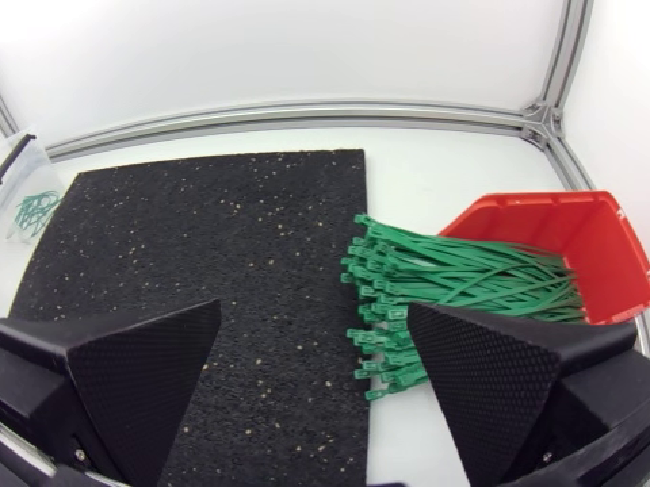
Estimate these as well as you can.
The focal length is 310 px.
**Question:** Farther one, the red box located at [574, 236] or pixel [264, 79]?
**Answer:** Pixel [264, 79]

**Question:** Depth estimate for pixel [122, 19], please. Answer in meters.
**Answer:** 0.354 meters

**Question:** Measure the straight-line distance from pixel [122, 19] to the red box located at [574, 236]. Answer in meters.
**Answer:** 0.786 meters

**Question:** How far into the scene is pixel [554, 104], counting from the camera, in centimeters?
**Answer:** 41.1 centimeters

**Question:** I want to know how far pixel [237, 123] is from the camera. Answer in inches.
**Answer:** 20.6 inches

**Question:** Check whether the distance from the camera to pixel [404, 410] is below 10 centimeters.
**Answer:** No

